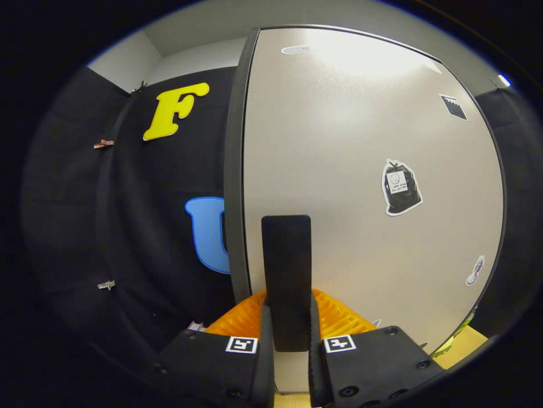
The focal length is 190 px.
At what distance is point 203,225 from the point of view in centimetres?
60.9

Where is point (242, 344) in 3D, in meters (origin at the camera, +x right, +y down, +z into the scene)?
(-0.016, 0.073, 0.061)

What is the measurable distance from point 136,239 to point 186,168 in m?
0.393

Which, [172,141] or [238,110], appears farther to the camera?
[172,141]

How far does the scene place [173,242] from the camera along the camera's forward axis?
0.614 meters

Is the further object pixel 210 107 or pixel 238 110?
pixel 210 107

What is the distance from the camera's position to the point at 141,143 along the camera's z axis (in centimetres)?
63.3

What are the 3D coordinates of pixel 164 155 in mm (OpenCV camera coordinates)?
(-435, -224, 634)

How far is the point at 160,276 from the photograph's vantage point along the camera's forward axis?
595 mm

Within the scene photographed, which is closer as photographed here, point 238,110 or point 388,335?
point 388,335

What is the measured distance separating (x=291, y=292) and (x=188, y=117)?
0.810 metres

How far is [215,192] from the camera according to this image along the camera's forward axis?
0.630m

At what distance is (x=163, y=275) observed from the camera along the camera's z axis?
1.959ft

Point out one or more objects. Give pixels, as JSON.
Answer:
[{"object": "door stickers", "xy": [401, 187]}]

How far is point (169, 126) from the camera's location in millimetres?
640

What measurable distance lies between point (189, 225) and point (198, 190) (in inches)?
5.87

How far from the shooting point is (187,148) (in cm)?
63.7

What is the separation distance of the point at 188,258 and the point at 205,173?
35.9cm
